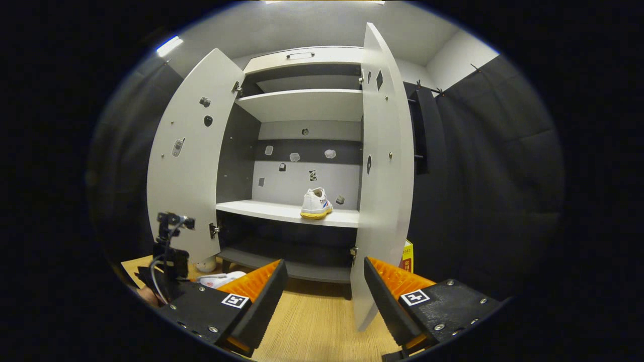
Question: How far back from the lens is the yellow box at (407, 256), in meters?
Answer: Roughly 0.382 m.

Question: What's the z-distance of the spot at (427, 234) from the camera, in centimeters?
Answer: Its depth is about 72.2 cm.

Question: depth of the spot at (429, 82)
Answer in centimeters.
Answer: The depth is 112.2 cm.

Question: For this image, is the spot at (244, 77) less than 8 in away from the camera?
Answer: No

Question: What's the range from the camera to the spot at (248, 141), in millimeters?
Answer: The camera is 652 mm from the spot at (248, 141).

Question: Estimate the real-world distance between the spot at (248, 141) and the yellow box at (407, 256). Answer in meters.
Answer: Somewhere around 0.794 m.

